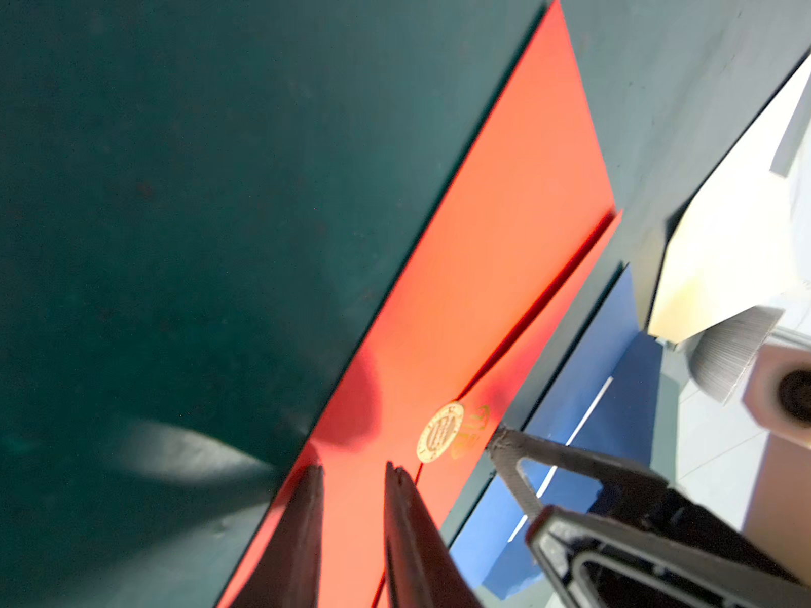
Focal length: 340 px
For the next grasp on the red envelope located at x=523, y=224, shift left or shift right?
Right.
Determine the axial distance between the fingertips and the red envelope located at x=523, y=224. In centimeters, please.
That'd be 4.7 cm.
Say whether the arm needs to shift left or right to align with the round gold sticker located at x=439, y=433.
I'd say right.
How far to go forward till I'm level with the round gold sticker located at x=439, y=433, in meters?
Roughly 0.030 m ahead of the tips.
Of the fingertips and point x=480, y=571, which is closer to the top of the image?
The fingertips are nearer the top of the image than point x=480, y=571.
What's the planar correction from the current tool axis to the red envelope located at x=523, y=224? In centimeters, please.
Move the gripper 5.4 cm to the right and 5.6 cm up.
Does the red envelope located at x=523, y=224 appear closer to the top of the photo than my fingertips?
Yes.
